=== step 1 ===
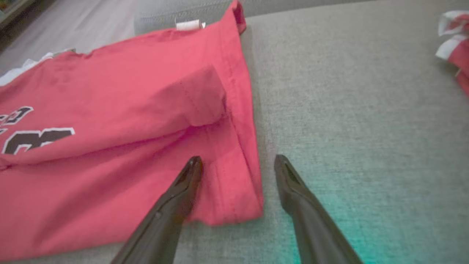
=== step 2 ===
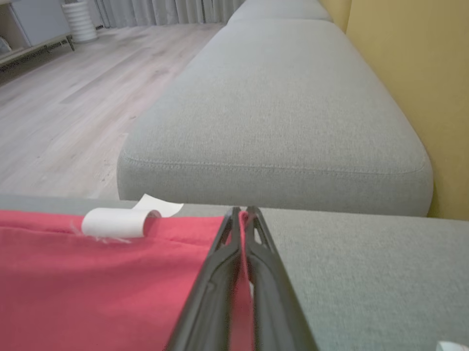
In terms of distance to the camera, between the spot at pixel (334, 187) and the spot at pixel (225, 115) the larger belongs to the spot at pixel (225, 115).
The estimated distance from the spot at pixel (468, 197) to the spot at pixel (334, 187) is 19.9cm.
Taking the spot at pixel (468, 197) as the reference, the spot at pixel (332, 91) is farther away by 15.8cm.
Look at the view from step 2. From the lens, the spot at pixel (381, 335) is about 15.3cm away.
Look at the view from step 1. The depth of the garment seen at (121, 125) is 10.8cm.
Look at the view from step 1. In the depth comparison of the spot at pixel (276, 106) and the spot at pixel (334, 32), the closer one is the spot at pixel (276, 106).
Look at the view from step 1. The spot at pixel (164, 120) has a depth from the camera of 9.9cm.
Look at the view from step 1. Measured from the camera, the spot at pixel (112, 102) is 15.1cm away.
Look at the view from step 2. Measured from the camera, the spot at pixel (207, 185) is 39.3cm away.
